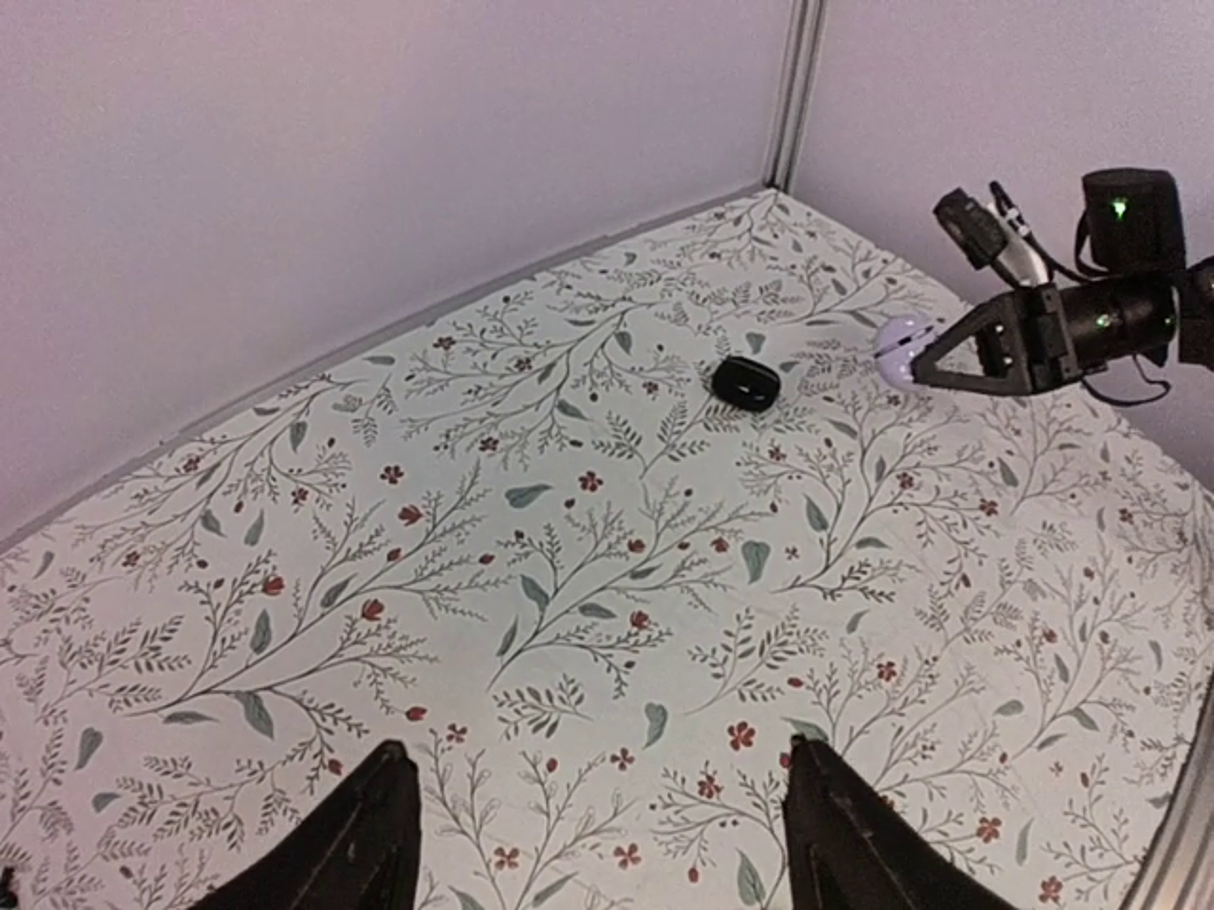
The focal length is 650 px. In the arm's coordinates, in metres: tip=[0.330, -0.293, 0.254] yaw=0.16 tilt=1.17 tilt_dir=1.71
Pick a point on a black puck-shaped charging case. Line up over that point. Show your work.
Black puck-shaped charging case: at (744, 385)
Going straight down, the gripper lands at: (574, 874)
Error right in the image ~ 0.123 m
Error up in the image ~ 0.341 m
Image right, in the arm's axes = (cos(yaw), sin(yaw)) = (cos(0.16), sin(0.16)) = (0.987, 0.159)
Image up, in the arm's axes = (-sin(yaw), cos(yaw)) = (-0.159, 0.987)
Move = error right * image right + error up * image up = 0.123 * (0.987, 0.159) + 0.341 * (-0.159, 0.987) = (0.067, 0.356) m
Target = tip + move = (0.330, -0.293) + (0.067, 0.356) = (0.397, 0.063) m
Distance to move = sqrt(0.067**2 + 0.356**2) = 0.362 m
Lined up before moving (within 0.02 m)? 0.362 >= 0.02, so no
